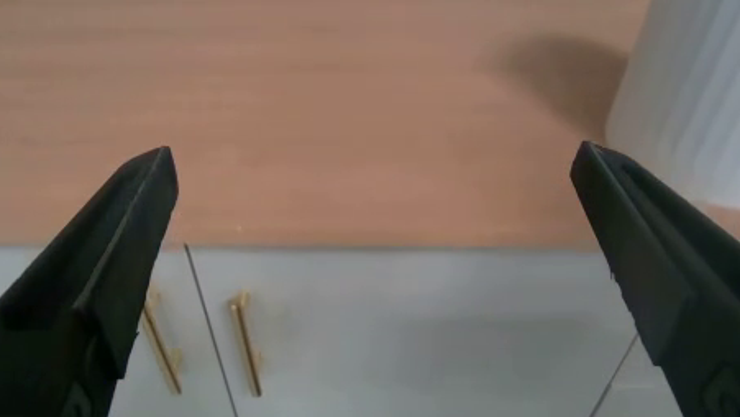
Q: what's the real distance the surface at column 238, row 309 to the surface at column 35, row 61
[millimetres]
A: Around 419 millimetres.
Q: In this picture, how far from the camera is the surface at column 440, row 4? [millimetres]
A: Estimated at 778 millimetres.
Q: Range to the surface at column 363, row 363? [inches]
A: Roughly 22.5 inches.
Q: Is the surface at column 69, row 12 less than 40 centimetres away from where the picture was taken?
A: No
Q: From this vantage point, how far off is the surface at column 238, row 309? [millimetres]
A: Close to 472 millimetres.
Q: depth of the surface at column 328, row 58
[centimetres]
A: Its depth is about 63.2 centimetres.
